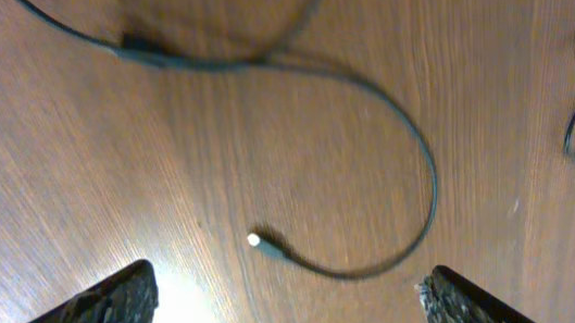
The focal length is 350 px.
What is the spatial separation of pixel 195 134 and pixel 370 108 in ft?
0.415

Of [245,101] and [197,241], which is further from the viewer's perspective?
[197,241]

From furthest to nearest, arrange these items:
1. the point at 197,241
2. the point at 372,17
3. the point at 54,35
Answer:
the point at 197,241 > the point at 372,17 > the point at 54,35

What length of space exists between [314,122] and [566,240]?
0.313 metres

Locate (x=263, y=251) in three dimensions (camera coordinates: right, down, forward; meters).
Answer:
(-0.019, 0.072, 0.283)

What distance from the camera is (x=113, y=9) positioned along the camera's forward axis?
0.671 ft

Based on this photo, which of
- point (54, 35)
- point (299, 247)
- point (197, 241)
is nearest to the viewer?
point (54, 35)

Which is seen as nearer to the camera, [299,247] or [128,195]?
[128,195]

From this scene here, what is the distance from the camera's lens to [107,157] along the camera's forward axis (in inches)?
9.16

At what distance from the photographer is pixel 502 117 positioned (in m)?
0.287

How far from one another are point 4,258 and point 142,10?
0.190 m

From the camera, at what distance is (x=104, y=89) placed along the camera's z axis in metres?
0.218

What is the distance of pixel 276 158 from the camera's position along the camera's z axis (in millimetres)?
257

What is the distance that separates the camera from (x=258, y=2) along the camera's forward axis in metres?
0.219

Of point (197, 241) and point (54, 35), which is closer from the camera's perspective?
point (54, 35)

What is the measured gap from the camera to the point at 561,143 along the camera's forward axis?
0.310m

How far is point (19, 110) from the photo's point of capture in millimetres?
213

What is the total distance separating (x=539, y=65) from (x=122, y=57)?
1.025ft

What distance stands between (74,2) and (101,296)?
0.191 metres

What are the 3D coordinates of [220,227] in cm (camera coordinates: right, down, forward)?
(-5.0, 5.0, 26.8)

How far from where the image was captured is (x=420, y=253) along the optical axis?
1.048ft

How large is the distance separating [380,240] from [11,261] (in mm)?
275

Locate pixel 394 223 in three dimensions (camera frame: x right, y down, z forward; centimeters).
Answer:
(9.2, 5.3, 30.1)
